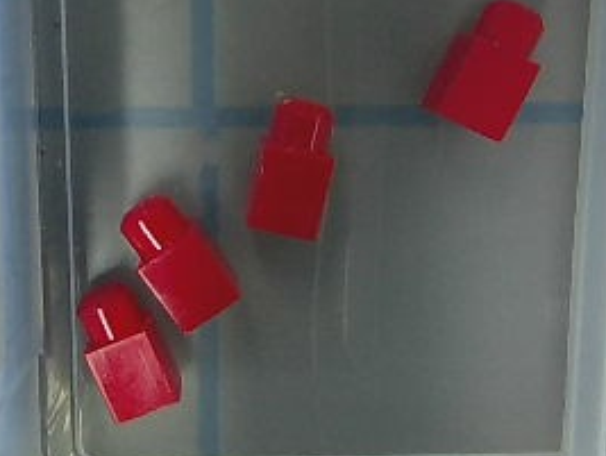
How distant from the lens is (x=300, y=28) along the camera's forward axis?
0.463m

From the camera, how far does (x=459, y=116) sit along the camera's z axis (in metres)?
0.445

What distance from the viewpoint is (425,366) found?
1.662 feet

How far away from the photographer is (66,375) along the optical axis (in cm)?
48.6

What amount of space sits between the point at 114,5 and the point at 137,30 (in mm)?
15

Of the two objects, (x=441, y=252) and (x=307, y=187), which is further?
(x=441, y=252)

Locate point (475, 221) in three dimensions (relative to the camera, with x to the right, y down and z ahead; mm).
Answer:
(78, -3, 493)

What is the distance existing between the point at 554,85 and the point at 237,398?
0.203 metres

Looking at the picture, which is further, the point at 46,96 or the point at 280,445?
the point at 280,445

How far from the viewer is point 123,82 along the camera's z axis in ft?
1.505

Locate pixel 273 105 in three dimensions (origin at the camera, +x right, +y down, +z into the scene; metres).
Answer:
(-0.013, -0.055, 0.469)

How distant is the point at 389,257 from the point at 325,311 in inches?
1.52

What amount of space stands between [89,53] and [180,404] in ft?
0.557

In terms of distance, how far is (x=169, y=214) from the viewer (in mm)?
450

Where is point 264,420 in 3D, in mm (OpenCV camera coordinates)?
(-19, 91, 504)

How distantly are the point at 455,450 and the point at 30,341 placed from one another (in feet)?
0.682

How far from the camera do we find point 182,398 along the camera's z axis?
49.6 cm

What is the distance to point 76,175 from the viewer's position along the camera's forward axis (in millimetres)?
465

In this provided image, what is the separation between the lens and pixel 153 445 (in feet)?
1.641

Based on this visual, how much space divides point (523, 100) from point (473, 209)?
6.5cm
